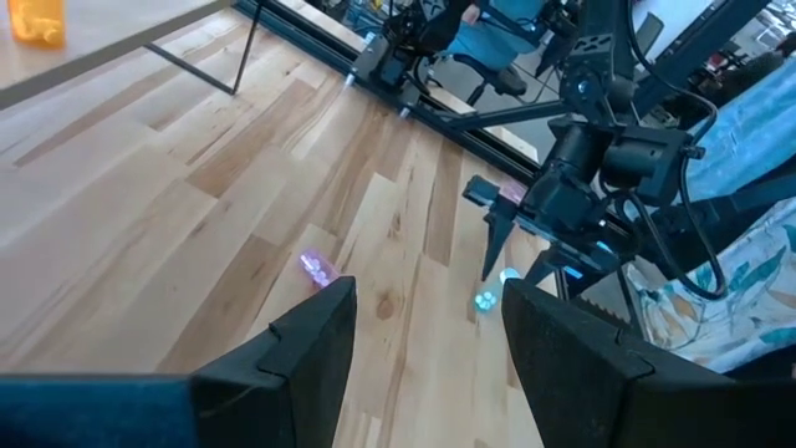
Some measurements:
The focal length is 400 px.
How far forward is the orange bottle @ (40,24), measured from the fingertips along where the gripper points in centimetres? Return JSON.
Answer:
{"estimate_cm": 14.4}
Looking at this frame, should the TCP go left to align with the orange bottle @ (40,24)? Return JSON.
Answer:
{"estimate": true}
